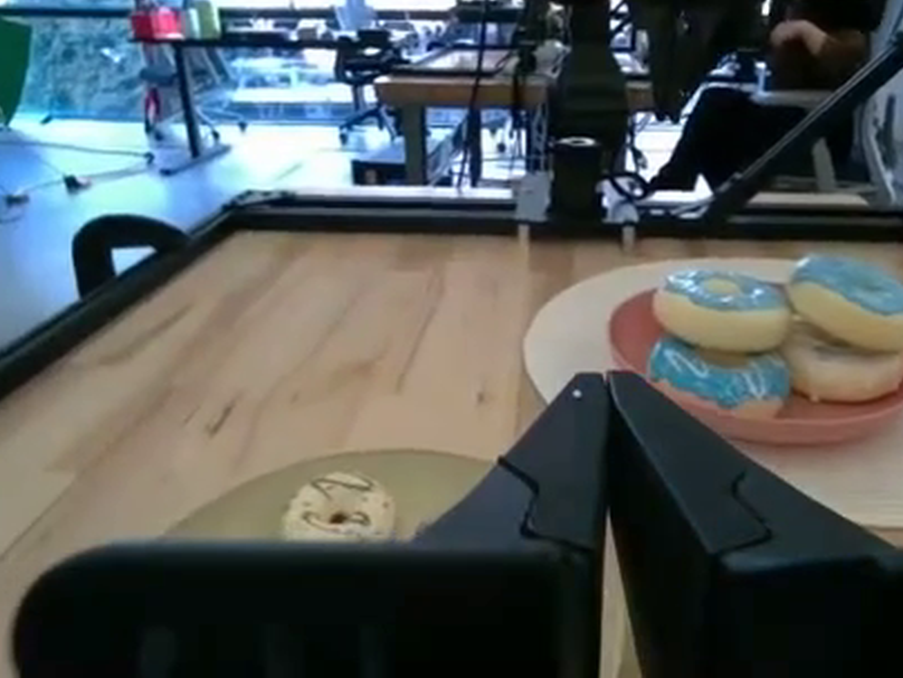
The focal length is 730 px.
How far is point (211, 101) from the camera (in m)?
4.353
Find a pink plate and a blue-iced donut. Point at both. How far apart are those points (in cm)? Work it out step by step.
Pink plate: at (814, 421), depth ~ 38.6 cm
Blue-iced donut: at (720, 309), depth ~ 41.9 cm
Gap across the image ~ 7.2 cm
Depth gap = 41.9 - 38.6 = 3.3 cm
Straight-line distance = sqrt(gap across the image**2 + depth gap**2) = sqrt(7.2**2 + 3.3**2) = 7.9 cm
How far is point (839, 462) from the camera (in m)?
0.393
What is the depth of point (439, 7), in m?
3.976
